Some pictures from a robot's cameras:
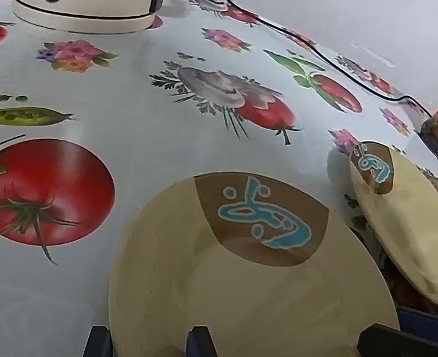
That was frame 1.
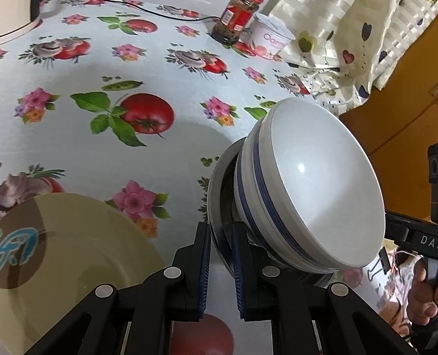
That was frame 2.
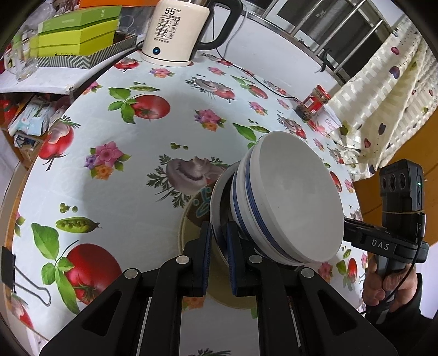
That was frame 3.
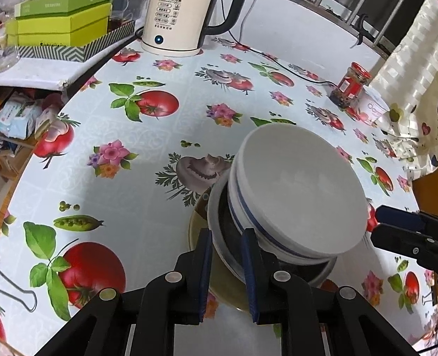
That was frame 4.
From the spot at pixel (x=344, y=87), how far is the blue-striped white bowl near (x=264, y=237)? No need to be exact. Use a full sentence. The segment joining the spot at pixel (x=344, y=87) and the blue-striped white bowl near (x=264, y=237) has a length of 22 in.
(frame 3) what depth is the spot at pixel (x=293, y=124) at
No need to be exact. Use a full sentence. The depth of the spot at pixel (x=293, y=124) is 17 in.
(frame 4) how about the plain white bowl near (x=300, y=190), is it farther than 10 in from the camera no
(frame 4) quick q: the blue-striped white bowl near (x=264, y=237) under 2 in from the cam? no
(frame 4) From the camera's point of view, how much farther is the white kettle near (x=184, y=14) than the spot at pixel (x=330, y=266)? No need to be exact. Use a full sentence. The white kettle near (x=184, y=14) is more remote from the camera than the spot at pixel (x=330, y=266) by 7 in.
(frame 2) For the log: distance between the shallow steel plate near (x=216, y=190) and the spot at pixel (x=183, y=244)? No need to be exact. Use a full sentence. From the shallow steel plate near (x=216, y=190) to the spot at pixel (x=183, y=244) it is 3 in.
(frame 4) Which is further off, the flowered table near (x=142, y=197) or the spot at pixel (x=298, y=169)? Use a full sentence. Given the flowered table near (x=142, y=197) and the spot at pixel (x=298, y=169), the farther one from the lens is the flowered table near (x=142, y=197).
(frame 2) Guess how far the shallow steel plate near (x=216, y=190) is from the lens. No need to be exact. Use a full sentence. The shallow steel plate near (x=216, y=190) is at a depth of 5 in.
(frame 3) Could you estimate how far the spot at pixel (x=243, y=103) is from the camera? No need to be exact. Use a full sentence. The estimated depth of the spot at pixel (x=243, y=103) from the camera is 14 in.
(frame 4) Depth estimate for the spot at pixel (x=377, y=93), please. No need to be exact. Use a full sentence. The spot at pixel (x=377, y=93) has a depth from the camera of 24 in.
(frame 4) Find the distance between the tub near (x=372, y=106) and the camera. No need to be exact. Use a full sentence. From the lens, the tub near (x=372, y=106) is about 19 in away.
